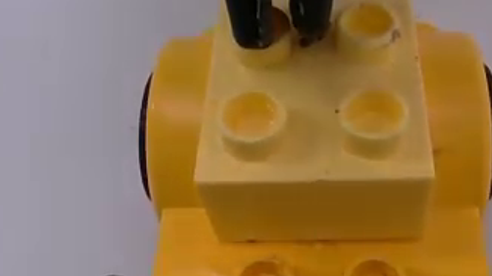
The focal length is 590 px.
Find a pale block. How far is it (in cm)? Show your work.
Pixel: (317, 199)
Edge pixels: (202, 120), (425, 113)
Apparent span = √((425 - 202)² + (120 - 113)²) = 223 px
Physical span ≈ 3.2 cm
Distance = focal length · physical span / apparent span = 590 · 3.2 / 223 = 8.5 cm
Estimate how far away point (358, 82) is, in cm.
8.7
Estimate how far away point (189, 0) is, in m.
0.16
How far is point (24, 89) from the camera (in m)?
0.14
